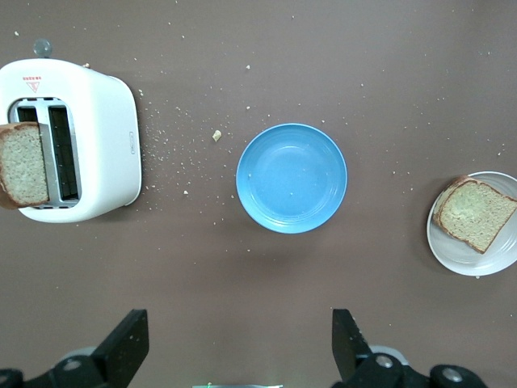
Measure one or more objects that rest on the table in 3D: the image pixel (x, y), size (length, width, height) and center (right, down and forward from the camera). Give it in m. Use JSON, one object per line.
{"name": "blue plate", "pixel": [292, 178], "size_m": [0.193, 0.192, 0.020], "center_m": [0.060, -0.027, 0.573]}

